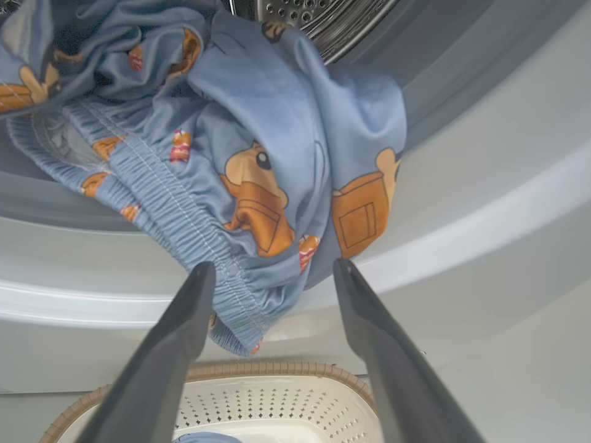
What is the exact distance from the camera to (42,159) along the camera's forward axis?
0.120 m

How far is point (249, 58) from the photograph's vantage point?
4.22 inches

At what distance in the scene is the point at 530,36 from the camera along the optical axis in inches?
4.47

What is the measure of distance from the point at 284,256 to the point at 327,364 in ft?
0.602

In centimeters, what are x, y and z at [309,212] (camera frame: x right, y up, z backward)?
(0.5, 0.3, -11.0)

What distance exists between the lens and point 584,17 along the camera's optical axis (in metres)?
0.109

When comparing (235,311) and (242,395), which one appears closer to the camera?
(235,311)

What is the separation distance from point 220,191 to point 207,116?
1.16 inches

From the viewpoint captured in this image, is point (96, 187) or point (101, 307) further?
point (101, 307)

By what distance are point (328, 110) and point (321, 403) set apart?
11.01 inches

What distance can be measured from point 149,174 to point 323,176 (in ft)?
0.214

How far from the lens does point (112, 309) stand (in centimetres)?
18.3

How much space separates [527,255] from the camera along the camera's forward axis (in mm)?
164

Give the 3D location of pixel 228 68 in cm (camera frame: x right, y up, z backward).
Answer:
(-2.4, 5.5, -10.4)

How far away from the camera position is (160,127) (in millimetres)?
116

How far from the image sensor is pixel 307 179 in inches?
4.11

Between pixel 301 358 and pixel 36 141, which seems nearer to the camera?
pixel 36 141
